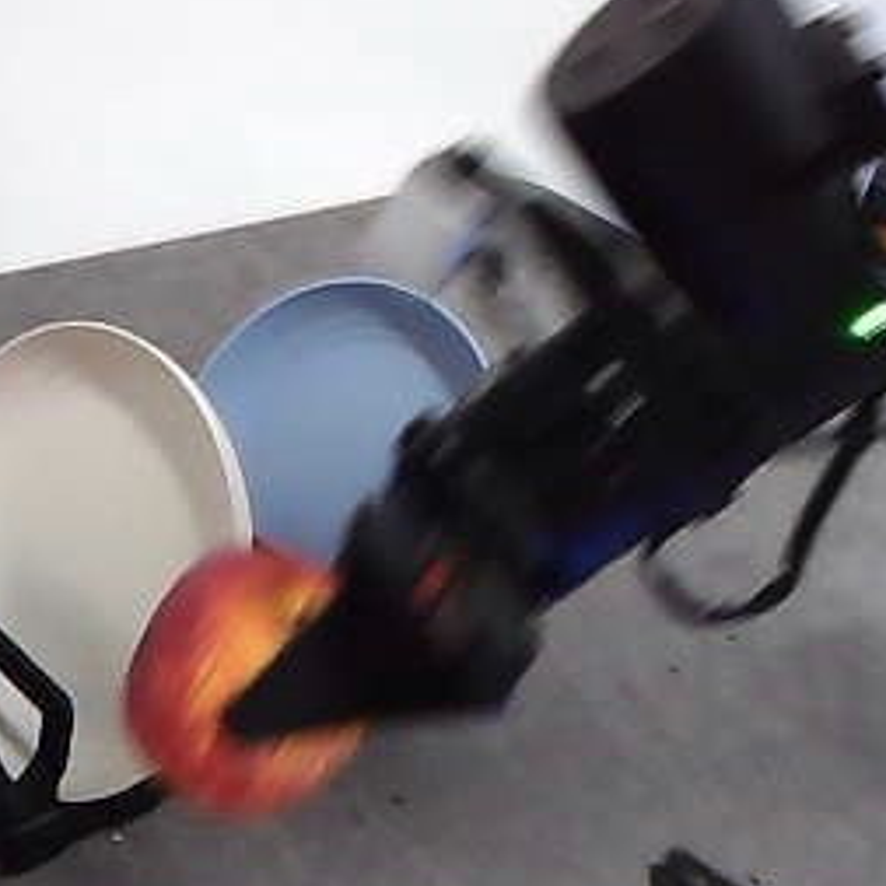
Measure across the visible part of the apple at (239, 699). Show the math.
Physical span ≈ 7.7 cm
Opposite edges: (213, 554), (260, 812)
Span in the image = √((260 - 213)² + (812 - 554)²) = 262 px
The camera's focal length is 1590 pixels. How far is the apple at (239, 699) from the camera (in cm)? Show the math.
Depth = focal length · physical span / span in the image = 1590 · 7.7 / 262 = 46.7 cm
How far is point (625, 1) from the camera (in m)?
0.39
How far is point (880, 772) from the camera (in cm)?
79.1
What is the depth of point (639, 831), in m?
0.73
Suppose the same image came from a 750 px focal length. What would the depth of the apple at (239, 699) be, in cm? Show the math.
Depth = focal length · physical span / span in the image = 750 · 7.7 / 262 = 22.0 cm
